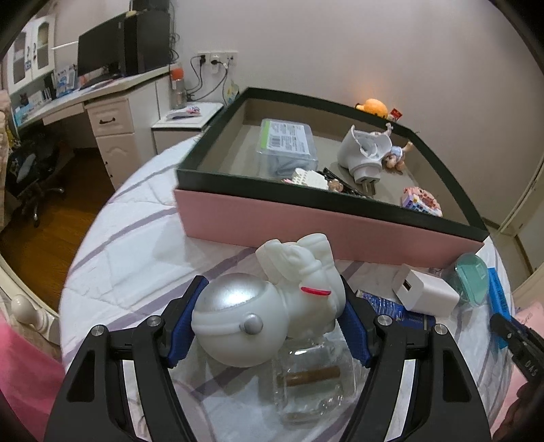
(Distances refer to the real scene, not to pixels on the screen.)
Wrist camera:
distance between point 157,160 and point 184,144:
46 mm.
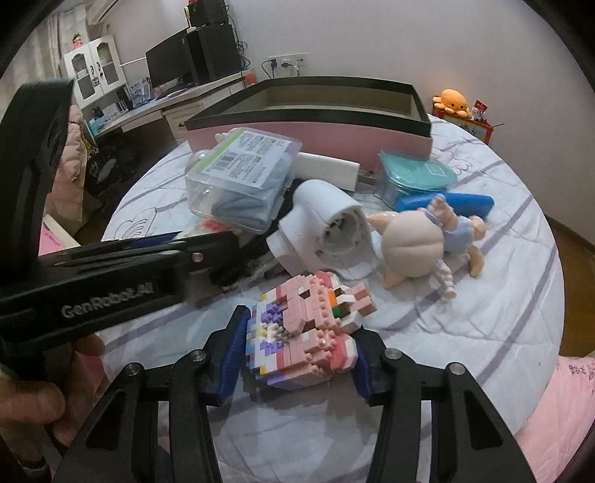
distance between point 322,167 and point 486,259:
147 mm.
